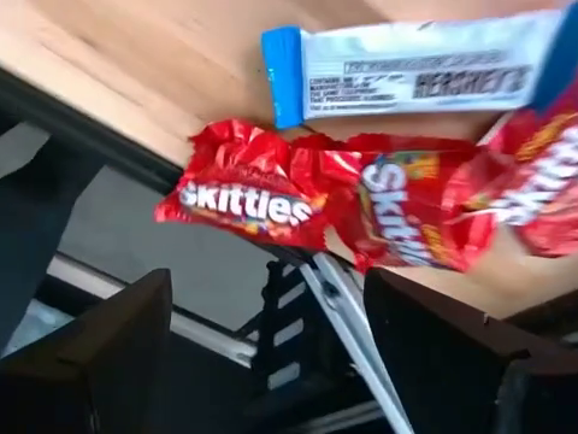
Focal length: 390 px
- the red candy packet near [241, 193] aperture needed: 5.8 centimeters
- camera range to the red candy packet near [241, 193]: 15.6 centimeters
